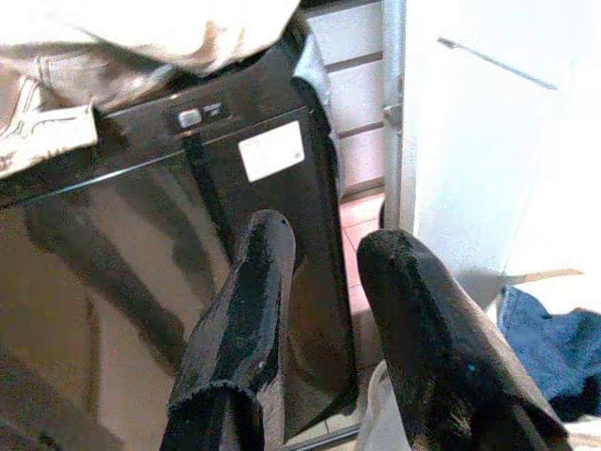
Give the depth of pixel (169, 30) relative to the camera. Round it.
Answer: Pixel (169, 30) sits about 11 inches away.
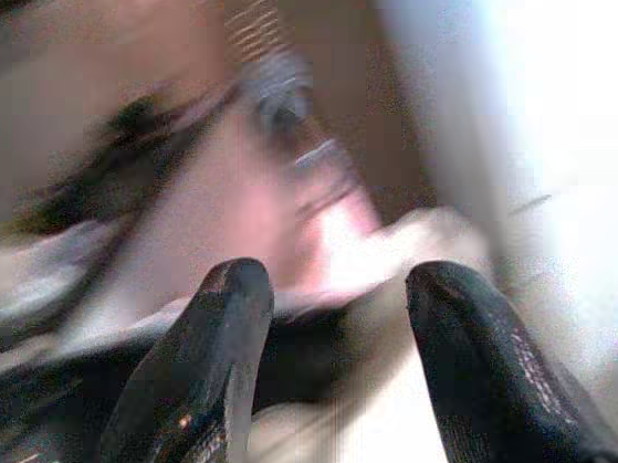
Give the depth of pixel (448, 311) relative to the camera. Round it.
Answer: Pixel (448, 311) sits about 3 inches away.
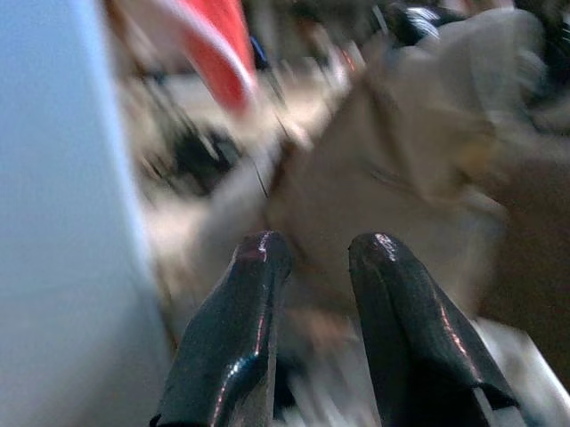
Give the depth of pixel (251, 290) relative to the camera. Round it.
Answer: Pixel (251, 290) sits about 3 inches away.
